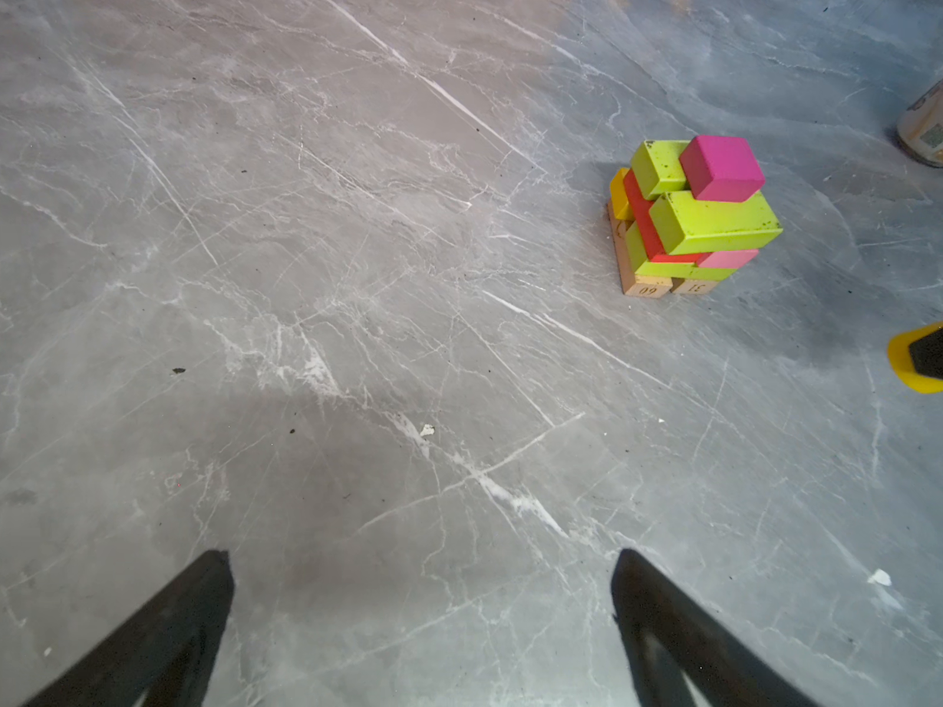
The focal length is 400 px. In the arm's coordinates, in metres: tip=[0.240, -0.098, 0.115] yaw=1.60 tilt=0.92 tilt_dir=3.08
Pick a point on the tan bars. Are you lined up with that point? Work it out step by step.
Tan bars: at (649, 284)
Spot straight below the gripper: (393, 564)
Gap right in the image ≈ 0.157 m
Gap up in the image ≈ 0.145 m
Image right, in the arm's axes = (cos(yaw), sin(yaw)) = (cos(1.60), sin(1.60)) = (-0.029, 1.000)
Image up, in the arm's axes = (-sin(yaw), cos(yaw)) = (-1.000, -0.029)
Move = gap right × image right + gap up × image up = 0.157 × (-0.029, 1.000) + 0.145 × (-1.000, -0.029) = (-0.150, 0.153) m
Goal = tip + move = (0.240, -0.098) + (-0.150, 0.153) = (0.090, 0.055) m
Distance to move = √((-0.150)² + 0.153²) = 0.214 m
Lined up (within 0.02 m)? 0.214 ≥ 0.02, so no
